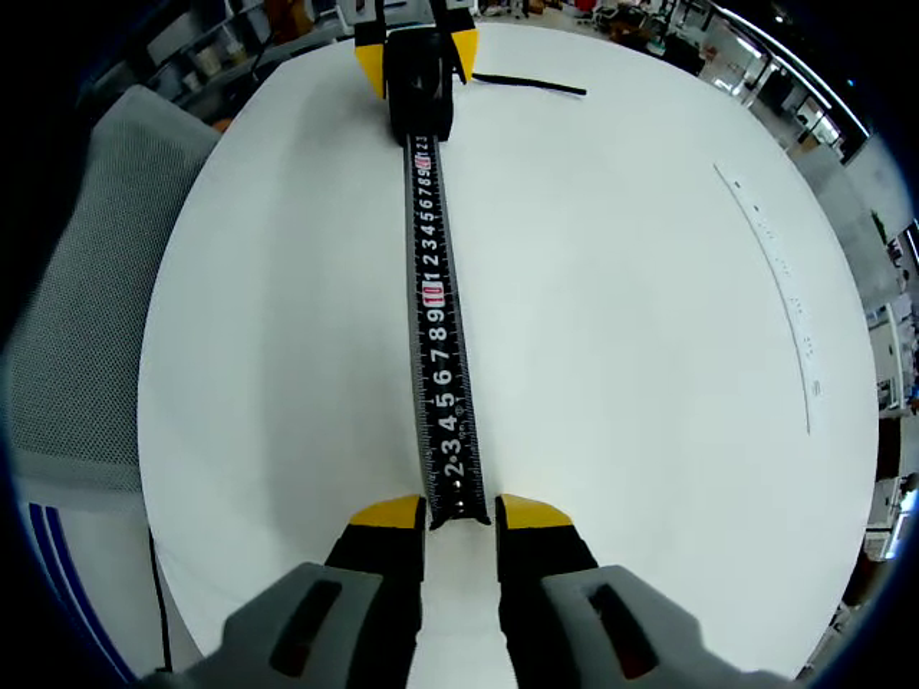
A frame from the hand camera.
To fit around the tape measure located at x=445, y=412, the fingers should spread 2.3 cm.
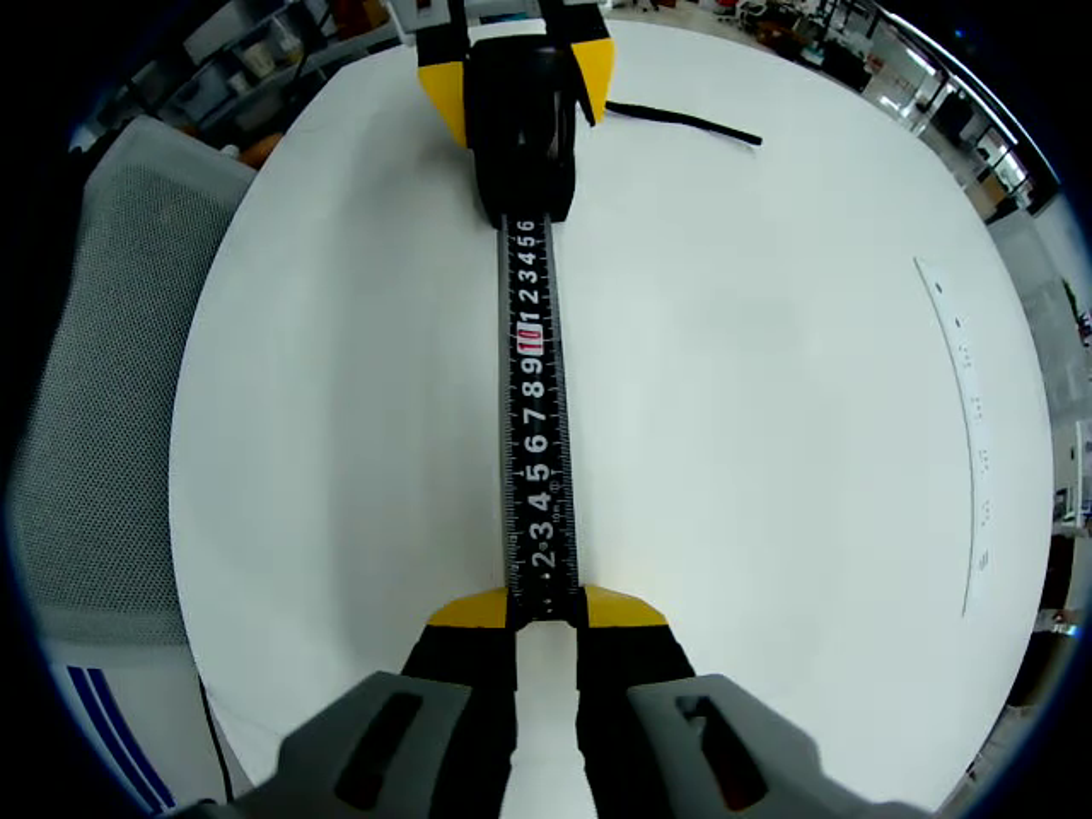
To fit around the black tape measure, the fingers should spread 2.3 cm.
